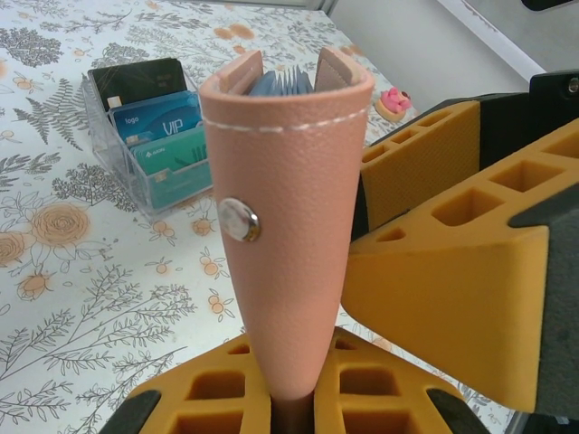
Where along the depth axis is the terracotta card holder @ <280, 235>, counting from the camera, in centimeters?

4.7

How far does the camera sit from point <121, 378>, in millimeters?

249

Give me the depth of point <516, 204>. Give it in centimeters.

5.9

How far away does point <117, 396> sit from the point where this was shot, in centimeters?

24.3

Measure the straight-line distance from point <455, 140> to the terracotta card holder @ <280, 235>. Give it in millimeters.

92

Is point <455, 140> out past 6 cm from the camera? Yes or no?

Yes

